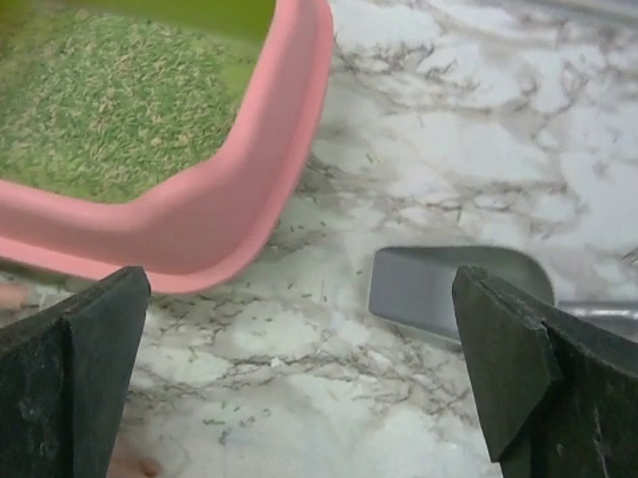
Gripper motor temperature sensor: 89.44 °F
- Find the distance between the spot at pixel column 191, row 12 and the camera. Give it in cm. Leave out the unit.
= 48.3
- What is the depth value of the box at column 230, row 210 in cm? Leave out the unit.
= 31.9
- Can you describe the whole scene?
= A pink-rimmed container holding green granules or bits sits at the upper left on a white and grey marbled surface. A grey metal-looking scoop with a handle lies to the right. Two dark gripper fingers reach in from the lower left and lower right.
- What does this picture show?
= It shows a pink-rimmed container with green granular material inside and a grey scoop on a marbled surface, seen between two dark gripper fingers.
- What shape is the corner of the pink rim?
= The corner of the pink rim is rounded.
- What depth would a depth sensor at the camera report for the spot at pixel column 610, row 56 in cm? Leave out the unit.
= 49.5
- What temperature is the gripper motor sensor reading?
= The gripper motor sensor reads 89.44 °F.
